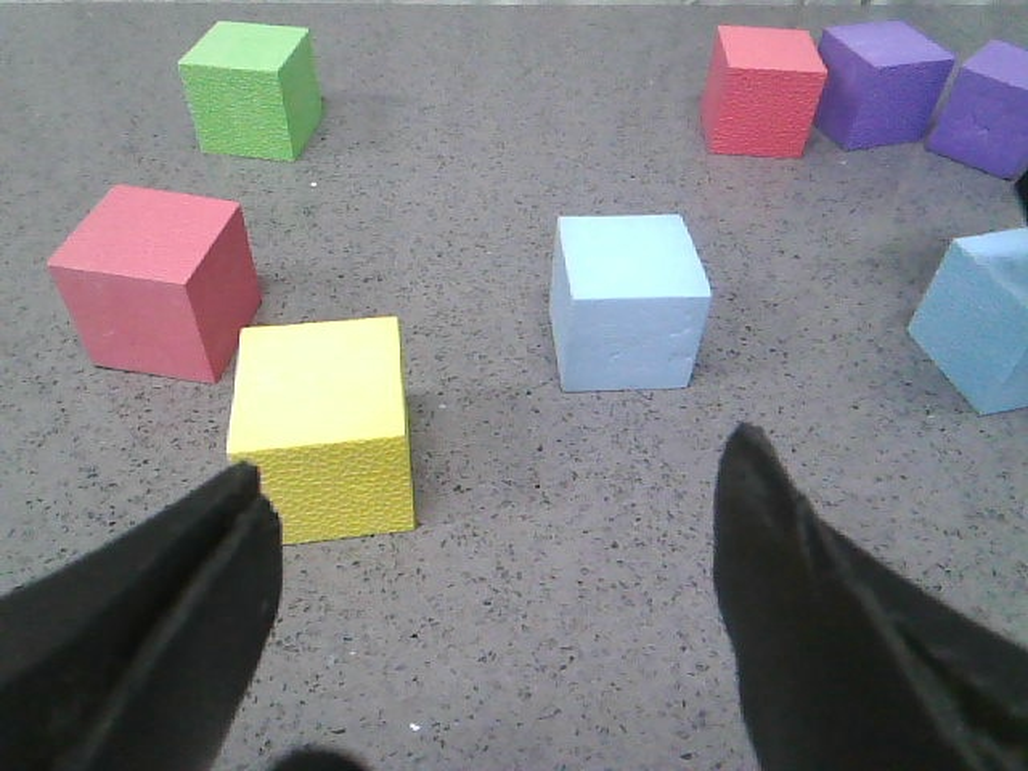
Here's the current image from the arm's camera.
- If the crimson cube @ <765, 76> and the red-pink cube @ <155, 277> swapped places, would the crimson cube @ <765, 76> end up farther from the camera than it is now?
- No
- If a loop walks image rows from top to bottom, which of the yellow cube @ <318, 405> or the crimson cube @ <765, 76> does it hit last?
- The yellow cube
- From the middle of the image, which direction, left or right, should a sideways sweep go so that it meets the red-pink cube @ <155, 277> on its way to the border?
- Left
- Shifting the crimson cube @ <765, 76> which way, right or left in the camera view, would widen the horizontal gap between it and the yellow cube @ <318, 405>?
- Right
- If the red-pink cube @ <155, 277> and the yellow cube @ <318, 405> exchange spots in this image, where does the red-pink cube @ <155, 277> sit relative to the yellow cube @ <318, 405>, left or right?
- Right
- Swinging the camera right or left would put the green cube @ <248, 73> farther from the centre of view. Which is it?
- Right
